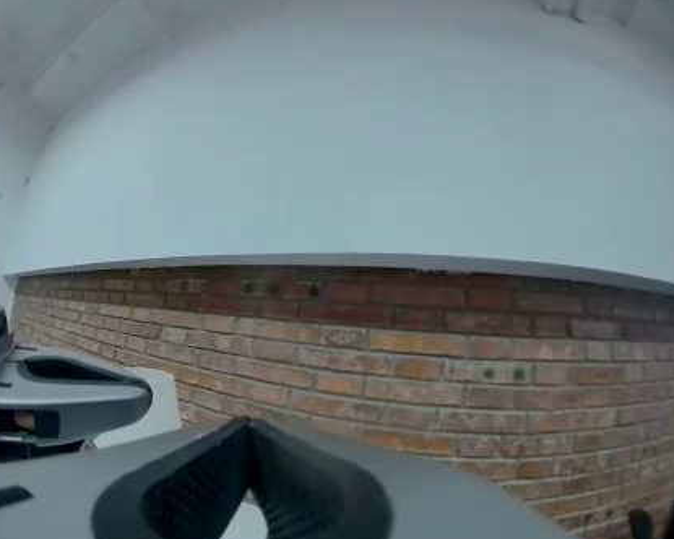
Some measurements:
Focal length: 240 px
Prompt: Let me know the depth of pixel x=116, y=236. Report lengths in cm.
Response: ~60.6 cm

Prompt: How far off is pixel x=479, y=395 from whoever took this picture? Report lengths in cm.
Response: ~52.1 cm

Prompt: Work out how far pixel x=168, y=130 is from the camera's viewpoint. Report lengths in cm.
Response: ~70.9 cm

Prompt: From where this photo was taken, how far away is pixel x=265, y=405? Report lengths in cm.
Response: ~54.9 cm

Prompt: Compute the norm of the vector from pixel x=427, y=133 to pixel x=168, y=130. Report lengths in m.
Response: ~0.838 m

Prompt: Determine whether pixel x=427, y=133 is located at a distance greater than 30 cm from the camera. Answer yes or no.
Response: yes

